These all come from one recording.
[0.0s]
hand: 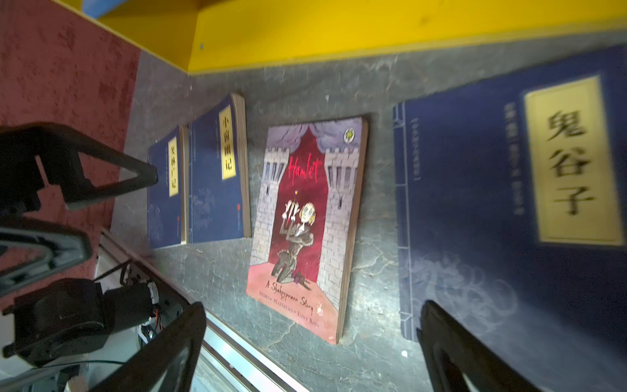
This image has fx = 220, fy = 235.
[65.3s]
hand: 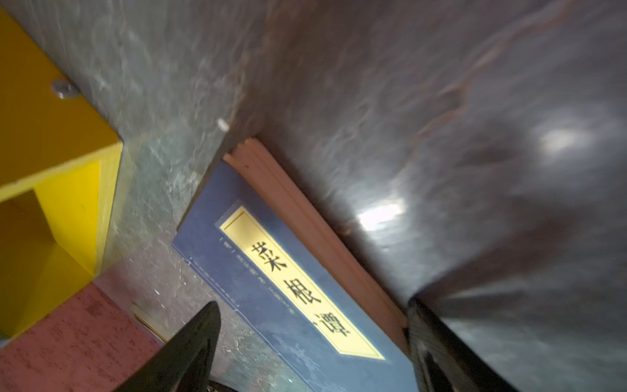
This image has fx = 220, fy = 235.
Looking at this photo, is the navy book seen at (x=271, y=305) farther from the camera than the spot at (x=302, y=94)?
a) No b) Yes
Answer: b)
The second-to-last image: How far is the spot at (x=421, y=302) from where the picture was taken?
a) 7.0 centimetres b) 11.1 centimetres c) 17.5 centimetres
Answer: c)
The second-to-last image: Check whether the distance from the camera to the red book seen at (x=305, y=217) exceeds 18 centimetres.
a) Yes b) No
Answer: a)
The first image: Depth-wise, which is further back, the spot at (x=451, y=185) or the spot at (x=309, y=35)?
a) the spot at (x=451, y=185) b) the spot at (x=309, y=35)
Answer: b)
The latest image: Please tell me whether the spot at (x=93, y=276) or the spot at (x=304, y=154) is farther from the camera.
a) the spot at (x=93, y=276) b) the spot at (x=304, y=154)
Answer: a)
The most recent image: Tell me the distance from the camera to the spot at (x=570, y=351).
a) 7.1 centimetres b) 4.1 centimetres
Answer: a)
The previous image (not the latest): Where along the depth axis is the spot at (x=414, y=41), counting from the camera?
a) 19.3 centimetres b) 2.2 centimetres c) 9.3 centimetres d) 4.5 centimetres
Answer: a)
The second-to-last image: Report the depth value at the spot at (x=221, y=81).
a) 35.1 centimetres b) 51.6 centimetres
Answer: a)
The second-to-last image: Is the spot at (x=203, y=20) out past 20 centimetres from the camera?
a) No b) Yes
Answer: b)
